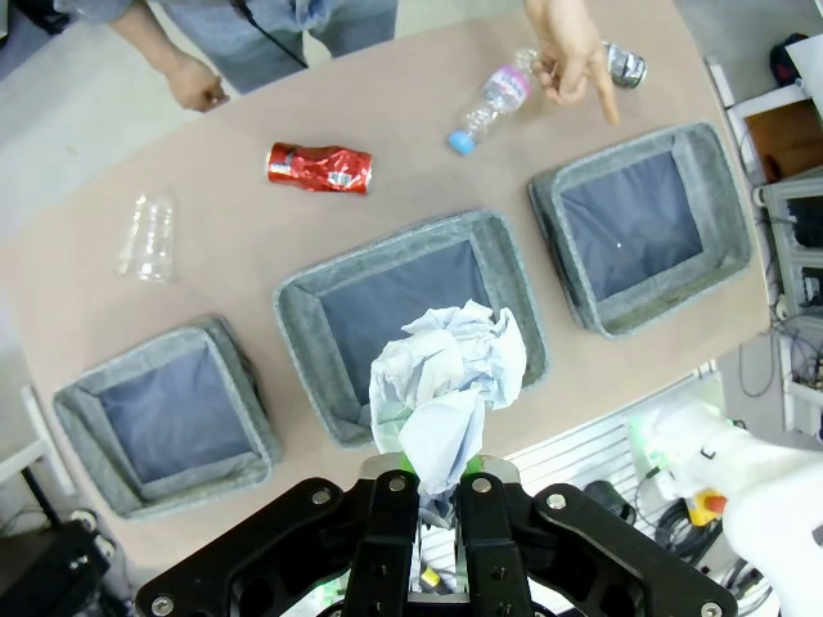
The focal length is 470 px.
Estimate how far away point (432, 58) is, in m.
0.556
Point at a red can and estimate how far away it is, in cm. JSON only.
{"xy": [332, 167], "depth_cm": 52.6}
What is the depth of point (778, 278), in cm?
153.9
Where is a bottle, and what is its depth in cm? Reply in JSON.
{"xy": [507, 89], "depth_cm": 51.6}
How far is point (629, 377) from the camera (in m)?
0.637
